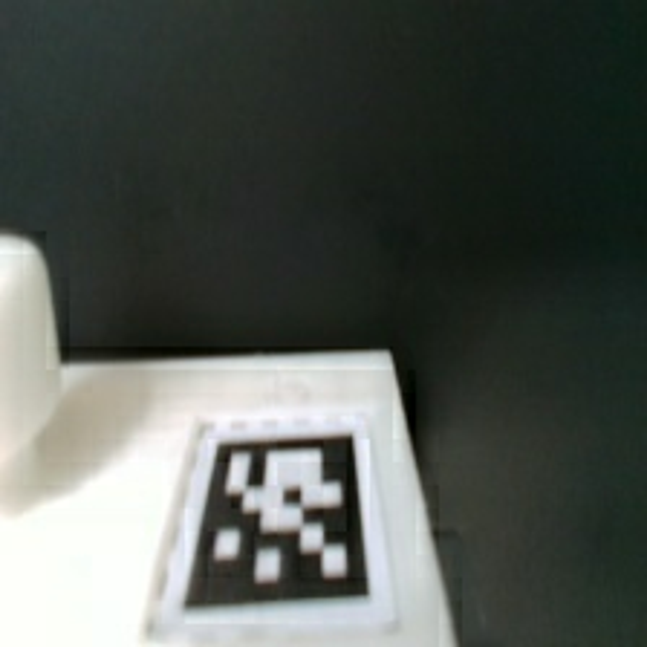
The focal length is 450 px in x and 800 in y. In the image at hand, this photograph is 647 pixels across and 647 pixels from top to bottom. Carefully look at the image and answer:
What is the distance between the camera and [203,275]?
8.3cm

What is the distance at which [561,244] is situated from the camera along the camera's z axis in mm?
84

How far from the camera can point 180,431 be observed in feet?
0.231

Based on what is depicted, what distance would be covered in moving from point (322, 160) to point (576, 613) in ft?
0.258

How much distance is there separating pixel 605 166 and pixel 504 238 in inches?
0.73

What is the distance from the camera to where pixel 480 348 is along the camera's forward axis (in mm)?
87

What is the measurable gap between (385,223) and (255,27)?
0.095 feet

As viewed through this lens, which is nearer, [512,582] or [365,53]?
[365,53]

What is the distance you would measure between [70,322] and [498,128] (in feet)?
0.260

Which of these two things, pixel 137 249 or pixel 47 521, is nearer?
pixel 47 521

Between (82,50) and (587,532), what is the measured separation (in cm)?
10.9

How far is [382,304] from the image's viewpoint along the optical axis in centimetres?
8.5

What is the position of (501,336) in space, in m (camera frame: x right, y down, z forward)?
(0.033, 0.002, 0.087)

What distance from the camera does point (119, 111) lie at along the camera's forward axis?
0.077 meters

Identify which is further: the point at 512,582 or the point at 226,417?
the point at 512,582

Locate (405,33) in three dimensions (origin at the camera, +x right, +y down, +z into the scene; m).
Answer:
(0.013, -0.027, 0.076)

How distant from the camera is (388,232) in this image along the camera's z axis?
0.271 ft

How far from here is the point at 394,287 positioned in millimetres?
84

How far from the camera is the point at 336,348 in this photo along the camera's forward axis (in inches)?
3.41

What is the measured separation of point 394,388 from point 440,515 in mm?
26

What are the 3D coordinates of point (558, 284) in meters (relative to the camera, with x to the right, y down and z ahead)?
(0.043, -0.004, 0.085)
